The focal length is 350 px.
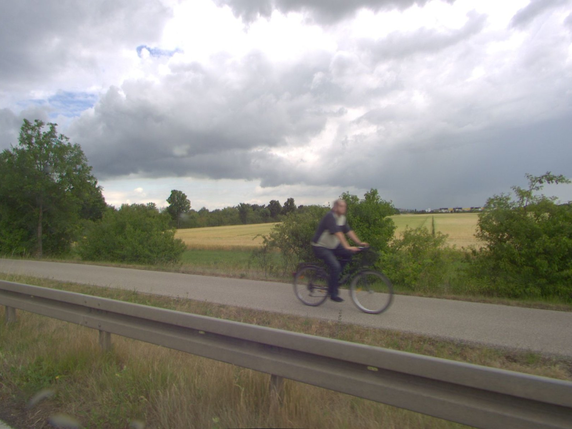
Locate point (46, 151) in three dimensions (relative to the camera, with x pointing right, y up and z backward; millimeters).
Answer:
(-10303, 2600, -14552)

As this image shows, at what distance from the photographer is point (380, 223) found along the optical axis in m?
9.72

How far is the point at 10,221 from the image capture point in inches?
660

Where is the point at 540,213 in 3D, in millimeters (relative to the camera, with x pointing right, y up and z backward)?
(5427, 9, -7847)

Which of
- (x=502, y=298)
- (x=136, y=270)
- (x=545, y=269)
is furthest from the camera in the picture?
(x=136, y=270)

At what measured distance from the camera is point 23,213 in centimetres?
1673

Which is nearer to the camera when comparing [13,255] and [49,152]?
[49,152]

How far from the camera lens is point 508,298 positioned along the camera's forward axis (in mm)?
7250

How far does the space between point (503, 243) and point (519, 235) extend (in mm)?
764

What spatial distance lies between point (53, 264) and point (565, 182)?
1487 centimetres

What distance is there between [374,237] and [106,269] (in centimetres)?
845

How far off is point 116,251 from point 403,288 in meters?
11.0

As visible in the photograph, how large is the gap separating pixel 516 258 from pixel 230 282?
6.49 metres

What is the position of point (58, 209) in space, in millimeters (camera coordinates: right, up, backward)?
(-10803, 221, -16072)

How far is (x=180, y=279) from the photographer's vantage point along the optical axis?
30.4 ft

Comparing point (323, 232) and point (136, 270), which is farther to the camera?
point (136, 270)

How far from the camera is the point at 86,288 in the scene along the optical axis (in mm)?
7618

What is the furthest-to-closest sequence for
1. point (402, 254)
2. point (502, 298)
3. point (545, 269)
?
point (402, 254), point (502, 298), point (545, 269)

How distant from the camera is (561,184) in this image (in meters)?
7.08

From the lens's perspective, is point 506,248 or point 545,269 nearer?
point 545,269

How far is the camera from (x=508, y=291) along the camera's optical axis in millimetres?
7373

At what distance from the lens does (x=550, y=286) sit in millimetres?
7296

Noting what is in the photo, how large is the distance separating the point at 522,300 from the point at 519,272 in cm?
85
